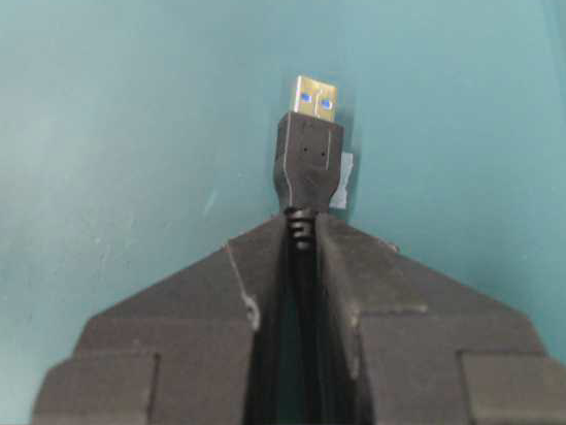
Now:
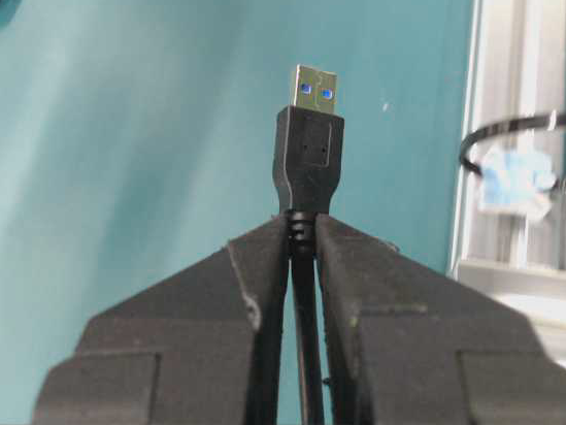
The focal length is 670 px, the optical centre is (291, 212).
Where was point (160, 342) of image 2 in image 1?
on the gripper
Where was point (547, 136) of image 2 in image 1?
out of view
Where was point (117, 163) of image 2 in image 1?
out of view
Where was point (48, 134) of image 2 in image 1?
out of view
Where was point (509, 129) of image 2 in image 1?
out of view
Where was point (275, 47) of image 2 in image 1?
out of view
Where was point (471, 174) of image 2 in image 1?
out of view
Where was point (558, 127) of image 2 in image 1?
out of view
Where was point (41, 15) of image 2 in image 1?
out of view
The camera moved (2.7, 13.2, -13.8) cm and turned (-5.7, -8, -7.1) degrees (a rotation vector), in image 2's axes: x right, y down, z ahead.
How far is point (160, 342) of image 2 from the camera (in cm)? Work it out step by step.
In image 1: it moves with the camera, so can't triangulate
Estimated depth ~ 7.5 cm
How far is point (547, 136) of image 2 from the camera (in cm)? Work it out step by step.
In image 1: out of view, so can't triangulate
Estimated depth ~ 21.2 cm
